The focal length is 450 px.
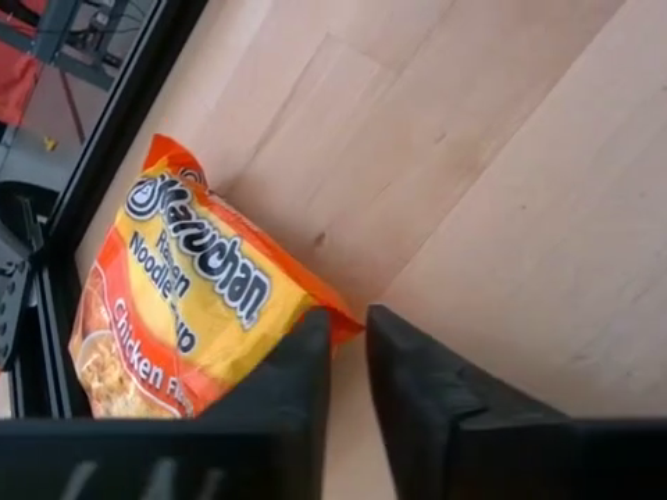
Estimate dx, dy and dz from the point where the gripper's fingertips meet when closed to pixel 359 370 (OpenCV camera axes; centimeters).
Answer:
(0.3, 1.2, 0.9)

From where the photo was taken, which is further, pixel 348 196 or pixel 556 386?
pixel 348 196

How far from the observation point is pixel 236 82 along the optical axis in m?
0.191

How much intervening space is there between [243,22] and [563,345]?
180mm

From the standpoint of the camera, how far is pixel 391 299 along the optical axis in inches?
4.71

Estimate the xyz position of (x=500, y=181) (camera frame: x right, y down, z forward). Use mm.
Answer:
(38, -16, 106)

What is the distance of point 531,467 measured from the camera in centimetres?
4.2

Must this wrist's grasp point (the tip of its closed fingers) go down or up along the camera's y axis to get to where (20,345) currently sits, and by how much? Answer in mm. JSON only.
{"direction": "down", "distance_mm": 38}

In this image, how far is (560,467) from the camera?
0.125ft

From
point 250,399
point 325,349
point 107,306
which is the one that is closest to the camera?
point 250,399

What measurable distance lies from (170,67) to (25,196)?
157 mm

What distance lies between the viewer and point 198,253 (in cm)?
12.3

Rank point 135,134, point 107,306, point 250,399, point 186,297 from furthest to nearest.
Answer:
point 135,134 > point 107,306 > point 186,297 > point 250,399

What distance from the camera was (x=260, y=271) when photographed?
0.108 metres

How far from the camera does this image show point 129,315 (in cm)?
13.7

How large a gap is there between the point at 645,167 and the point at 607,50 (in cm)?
2.7

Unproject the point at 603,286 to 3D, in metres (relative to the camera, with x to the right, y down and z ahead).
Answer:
(0.051, 0.007, 0.088)

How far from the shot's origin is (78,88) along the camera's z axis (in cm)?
302.8

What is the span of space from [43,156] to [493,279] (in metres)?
3.960

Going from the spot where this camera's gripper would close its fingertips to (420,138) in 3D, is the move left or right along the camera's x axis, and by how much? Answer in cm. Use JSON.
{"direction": "right", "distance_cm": 1.9}

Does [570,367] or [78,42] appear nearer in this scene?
[570,367]

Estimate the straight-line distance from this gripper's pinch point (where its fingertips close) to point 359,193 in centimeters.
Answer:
4.4

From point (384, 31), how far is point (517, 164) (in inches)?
2.55

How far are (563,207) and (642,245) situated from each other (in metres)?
0.016

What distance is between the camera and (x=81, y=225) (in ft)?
0.922

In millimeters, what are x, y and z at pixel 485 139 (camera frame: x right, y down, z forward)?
(36, -27, 110)
